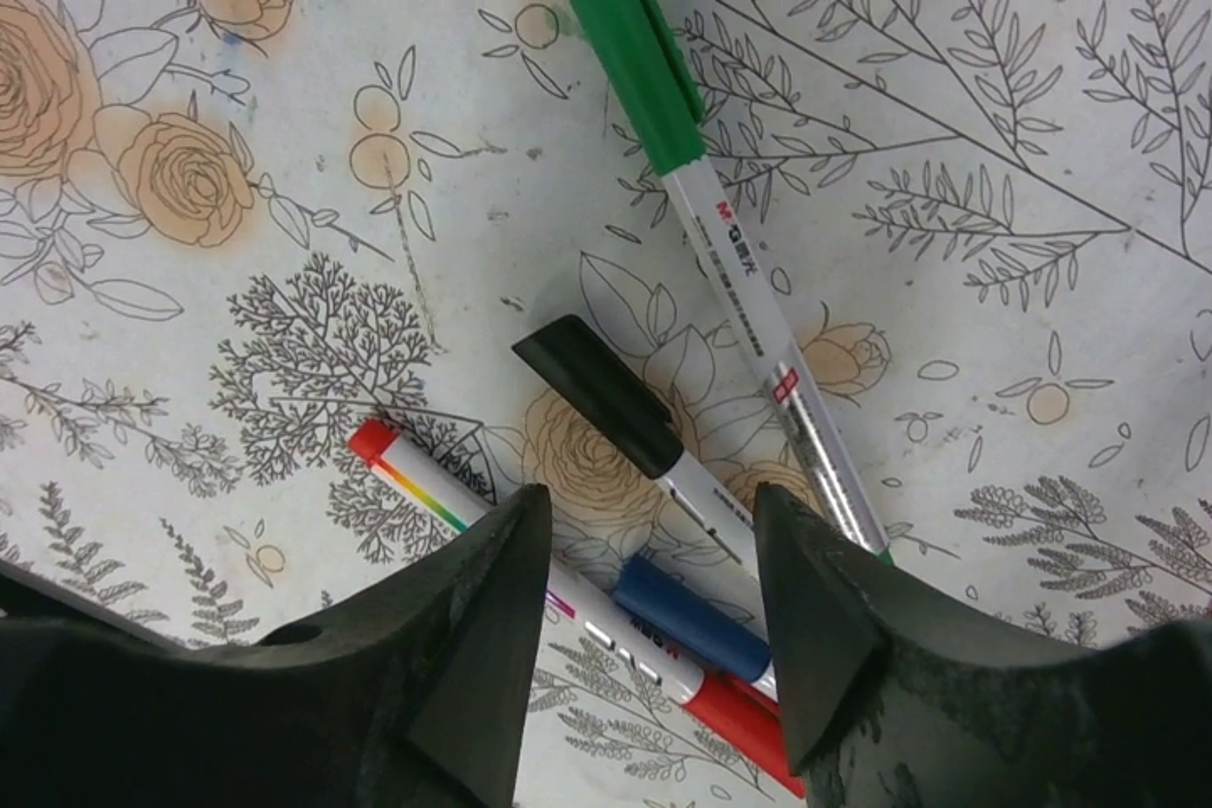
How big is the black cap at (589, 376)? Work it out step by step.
Real size: about 4.0 cm
Opposite edges: (541, 328), (675, 462)
Size in pixels = sqrt((675 - 541)^2 + (462 - 328)^2) = 190 px
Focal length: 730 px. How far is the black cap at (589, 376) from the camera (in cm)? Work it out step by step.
Depth = focal length * real size / size in pixels = 730 * 4.0 / 190 = 15.4 cm
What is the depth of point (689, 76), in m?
0.138
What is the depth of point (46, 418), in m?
0.172
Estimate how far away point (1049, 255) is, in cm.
14.8
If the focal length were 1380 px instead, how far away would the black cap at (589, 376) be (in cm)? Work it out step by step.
Depth = focal length * real size / size in pixels = 1380 * 4.0 / 190 = 29.1 cm
